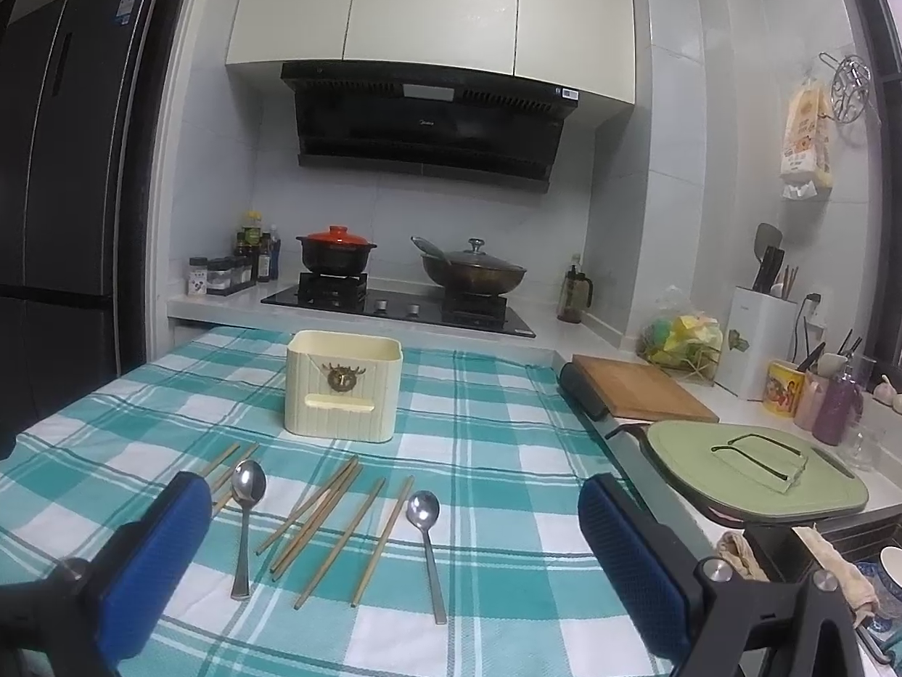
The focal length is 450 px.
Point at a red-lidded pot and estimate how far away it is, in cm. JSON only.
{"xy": [334, 250], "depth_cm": 127.5}
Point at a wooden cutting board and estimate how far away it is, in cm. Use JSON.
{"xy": [636, 391], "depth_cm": 70.7}
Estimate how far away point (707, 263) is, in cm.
96.3
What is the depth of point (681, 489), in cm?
41.2
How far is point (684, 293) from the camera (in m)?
1.00
